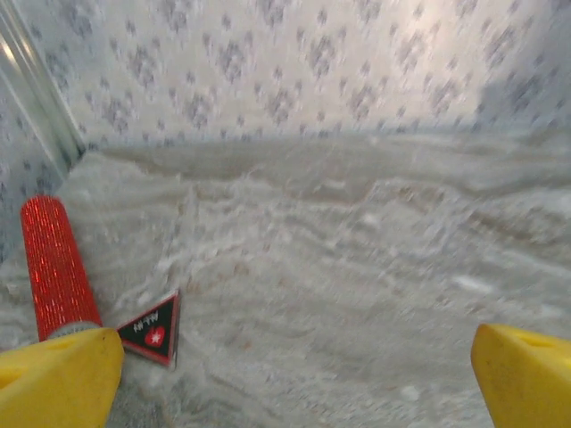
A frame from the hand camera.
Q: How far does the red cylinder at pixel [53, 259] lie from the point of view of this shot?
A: I'd say 0.289 metres.
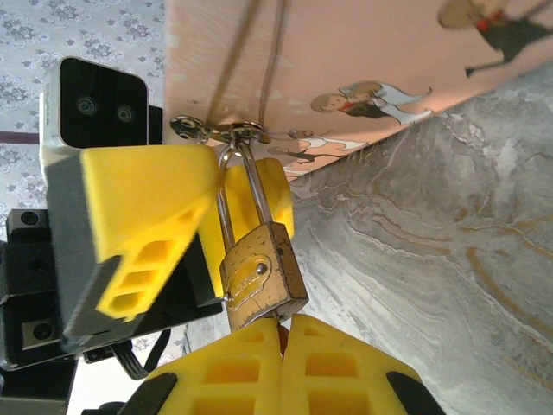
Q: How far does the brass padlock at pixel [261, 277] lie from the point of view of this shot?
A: I'd say 0.098 metres.
